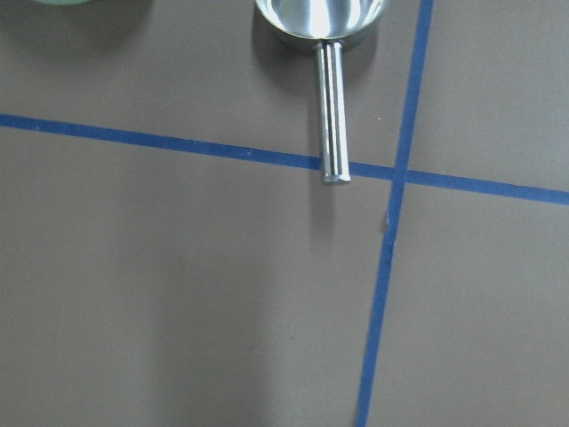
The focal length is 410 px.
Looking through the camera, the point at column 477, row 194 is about 31.8 cm away.
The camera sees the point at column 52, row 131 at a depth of 32.6 cm.
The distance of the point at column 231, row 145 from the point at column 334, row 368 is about 19.3 cm.
